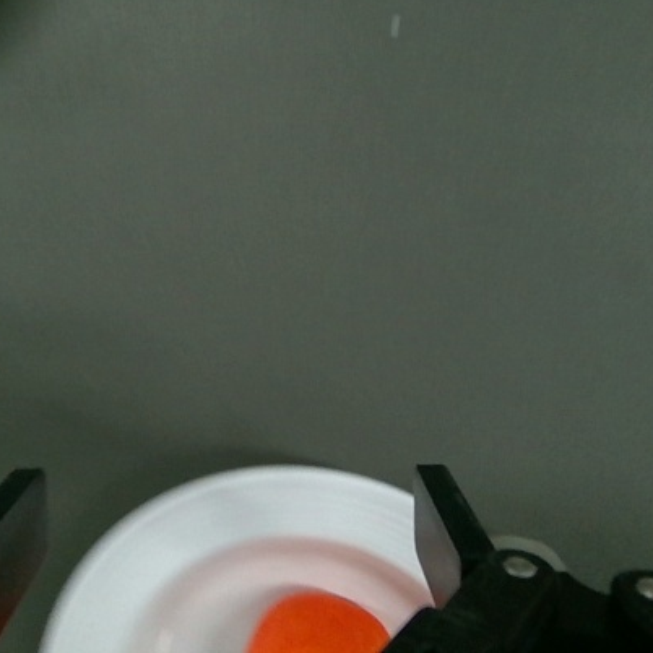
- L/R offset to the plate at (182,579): Left by 1.1 inches
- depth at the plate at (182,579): 10.3 inches
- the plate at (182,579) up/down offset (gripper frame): Down by 3.0 inches
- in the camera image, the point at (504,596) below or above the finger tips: Below
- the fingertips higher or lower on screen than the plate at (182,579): Higher
